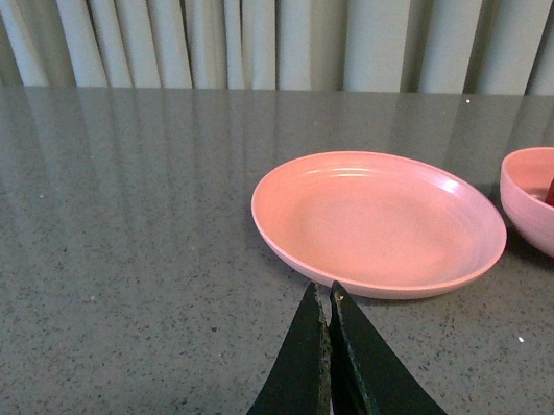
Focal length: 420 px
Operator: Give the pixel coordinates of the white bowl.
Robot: Not in the image
